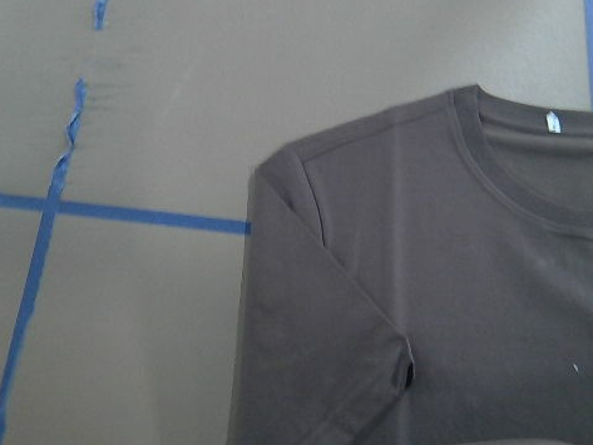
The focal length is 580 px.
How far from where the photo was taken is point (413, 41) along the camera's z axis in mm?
469

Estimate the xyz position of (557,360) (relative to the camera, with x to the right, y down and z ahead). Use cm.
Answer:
(17.8, 9.4, 39.7)

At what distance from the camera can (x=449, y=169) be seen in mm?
433

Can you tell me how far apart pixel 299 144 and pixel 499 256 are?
16.6 centimetres

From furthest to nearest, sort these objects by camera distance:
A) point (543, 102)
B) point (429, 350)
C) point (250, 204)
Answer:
point (543, 102), point (250, 204), point (429, 350)

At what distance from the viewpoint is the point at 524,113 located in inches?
17.80

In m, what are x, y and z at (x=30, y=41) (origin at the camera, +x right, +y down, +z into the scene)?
(-0.204, -0.139, 0.449)

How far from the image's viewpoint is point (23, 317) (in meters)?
0.386

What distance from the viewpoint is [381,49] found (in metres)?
0.465

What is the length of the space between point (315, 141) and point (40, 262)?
0.212 meters

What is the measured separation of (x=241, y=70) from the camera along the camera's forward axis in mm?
452

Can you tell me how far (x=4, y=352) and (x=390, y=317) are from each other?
0.256 m

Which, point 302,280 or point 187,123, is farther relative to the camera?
point 187,123

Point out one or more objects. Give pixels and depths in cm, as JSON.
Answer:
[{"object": "collar", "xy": [572, 177], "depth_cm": 43.9}]

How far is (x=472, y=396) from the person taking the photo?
1.261 ft

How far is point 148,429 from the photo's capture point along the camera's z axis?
36.9 centimetres

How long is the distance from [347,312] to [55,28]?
0.312 metres

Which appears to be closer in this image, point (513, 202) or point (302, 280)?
point (302, 280)
